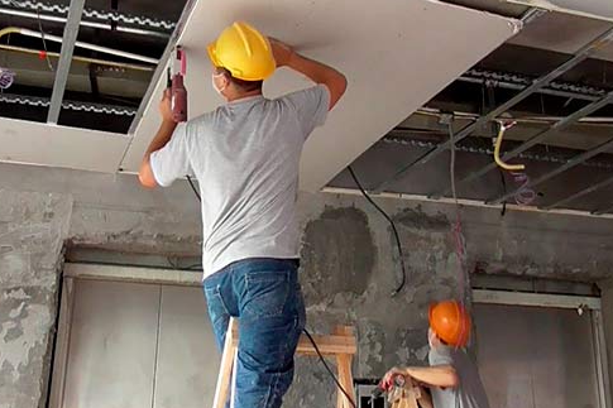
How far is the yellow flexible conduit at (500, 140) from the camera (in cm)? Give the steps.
Opposite edges: (501, 121), (511, 172)
Physical size ≈ 20.3 cm
Apparent size = √((511 − 501)² + (172 − 121)²) = 52 px
Focal length ≈ 810 px
Distance = focal length × physical size ÷ apparent size = 810 × 20.3 ÷ 52 = 316.2 cm
